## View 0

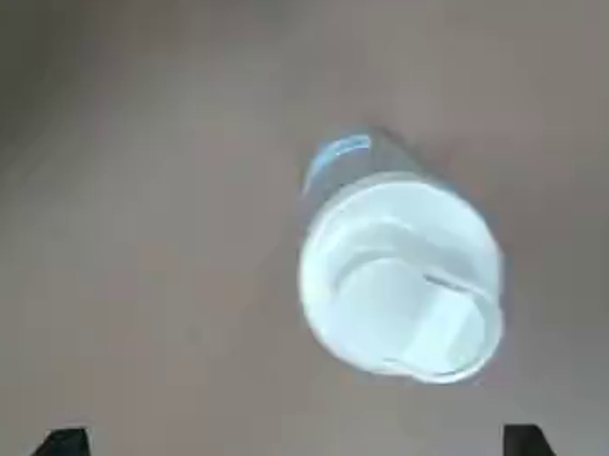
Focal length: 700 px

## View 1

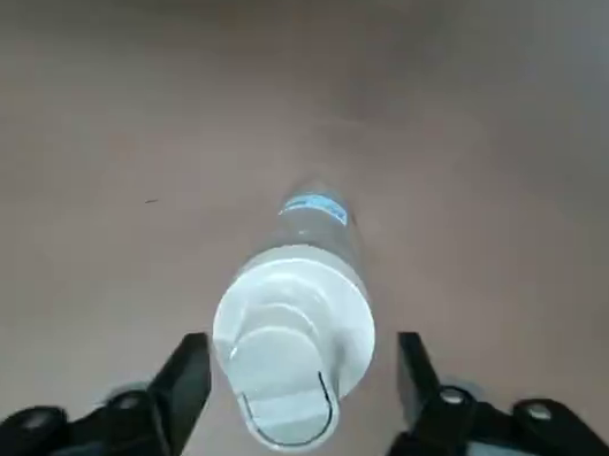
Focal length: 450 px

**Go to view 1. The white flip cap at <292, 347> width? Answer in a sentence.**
That'd be about 5.8 centimeters.

